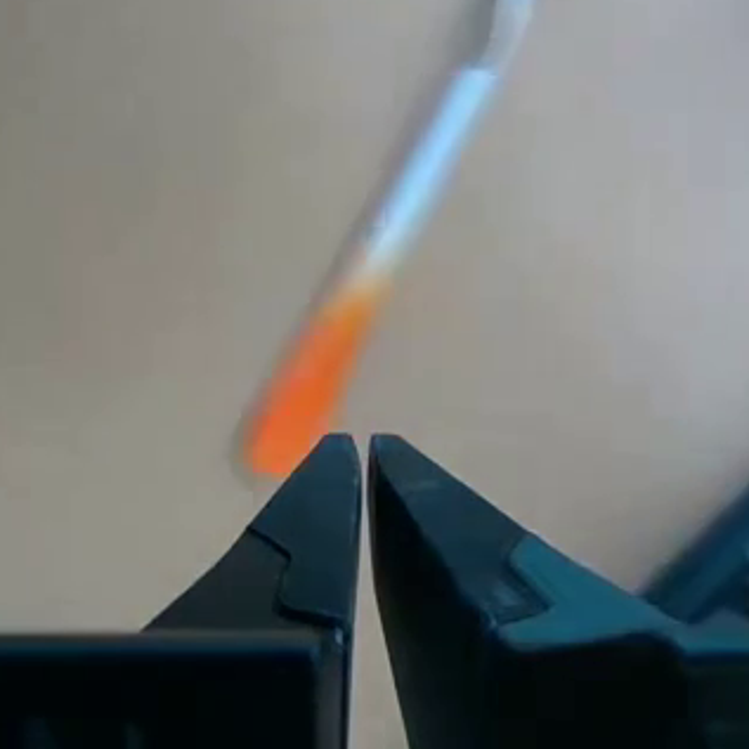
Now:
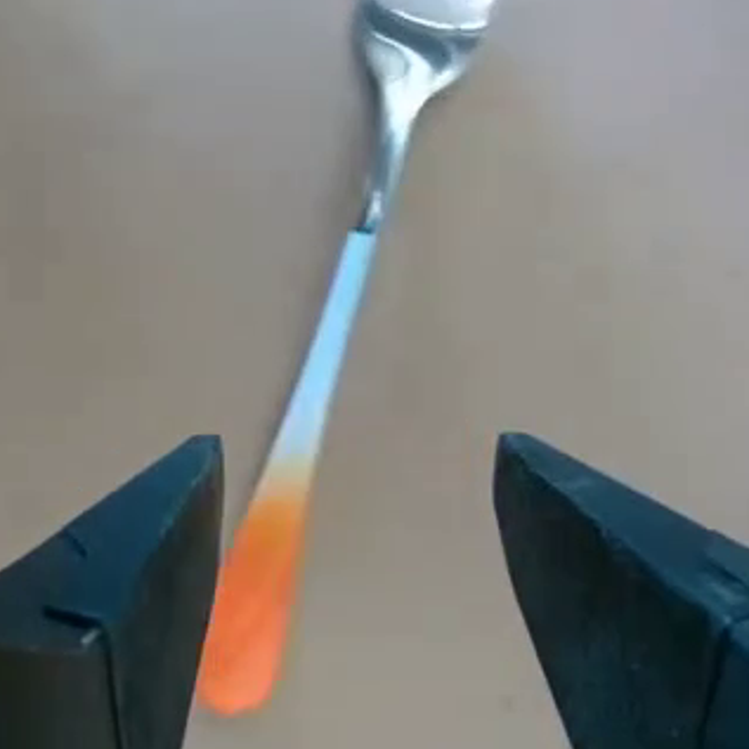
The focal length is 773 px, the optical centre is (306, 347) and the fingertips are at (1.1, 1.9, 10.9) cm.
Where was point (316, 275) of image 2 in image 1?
[424, 90]
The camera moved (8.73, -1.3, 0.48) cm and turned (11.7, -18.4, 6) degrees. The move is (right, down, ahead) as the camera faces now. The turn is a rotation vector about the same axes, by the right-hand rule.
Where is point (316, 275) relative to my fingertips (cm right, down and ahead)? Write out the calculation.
In image 1: (424, 90)
Lens distortion: small
With the camera's turn undone = (424, 90) rotated by (-11.7, 18.4, -6) degrees = (666, 216)
Shift in x = 666 - 316 = 350 px
Pixels from centre = 666 - 306 = 360 px
Depth = (focal length * move right - pixels from centre * move ahead) / shift = (773 * 8.73 - 360 * 0.48) / 350 = (6748.29 - 172.8) / 350 = 6575.49 / 350 = 18.8 cm
Right of the camera = (x - centre x) * depth / focal length = (316 - 306) * 18.8 / 773 = 0.2 cm
Down from the camera = (y - centre y) * depth / focal length = (275 - 347) * 18.8 / 773 = -1.8 cm
Offset = (right, down, depth) - fingertips = (0.2, -1.8, 18.8) - (1.1, 1.9, 10.9) = (-0.9, -3.7, 7.9) cm
Between the fingers? no
